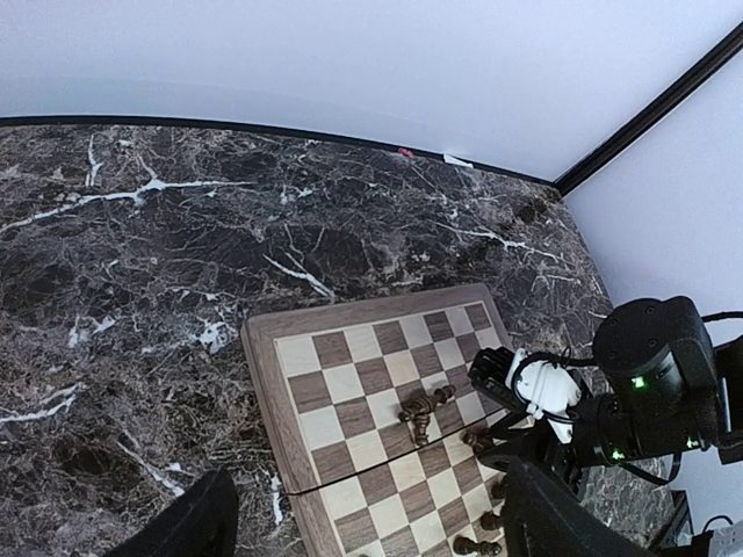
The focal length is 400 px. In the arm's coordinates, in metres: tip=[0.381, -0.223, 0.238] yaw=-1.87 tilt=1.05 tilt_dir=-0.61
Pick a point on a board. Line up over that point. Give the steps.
Board: at (337, 370)
Where the gripper would land: (227, 491)
Gap right in the image ≈ 0.076 m
Gap up in the image ≈ 0.104 m
Image right, in the arm's axes = (cos(yaw), sin(yaw)) = (cos(-1.87), sin(-1.87)) = (-0.295, -0.956)
Image up, in the arm's axes = (-sin(yaw), cos(yaw)) = (0.956, -0.295)
Move = gap right * image right + gap up * image up = 0.076 * (-0.295, -0.956) + 0.104 * (0.956, -0.295) = (0.077, -0.103) m
New position = tip + move = (0.381, -0.223) + (0.077, -0.103) = (0.458, -0.326) m
Distance to move = sqrt(0.077^2 + (-0.103)^2) = 0.129 m
Lined up before the move (within 0.02 m)? 0.129 >= 0.02, so no
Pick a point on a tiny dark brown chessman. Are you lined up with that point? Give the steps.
Tiny dark brown chessman: at (491, 521)
Where the gripper would land: (227, 491)
Gap right in the image ≈ 0.229 m
Gap up in the image ≈ -0.030 m
Image right, in the arm's axes = (cos(yaw), sin(yaw)) = (cos(-1.87), sin(-1.87)) = (-0.295, -0.956)
Image up, in the arm's axes = (-sin(yaw), cos(yaw)) = (0.956, -0.295)
Move = gap right * image right + gap up * image up = 0.229 * (-0.295, -0.956) + (-0.030) * (0.956, -0.295) = (-0.096, -0.210) m
New position = tip + move = (0.381, -0.223) + (-0.096, -0.210) = (0.285, -0.433) m
Distance to move = sqrt((-0.096)^2 + (-0.210)^2) = 0.231 m
Lined up (within 0.02 m)? 0.231 >= 0.02, so no
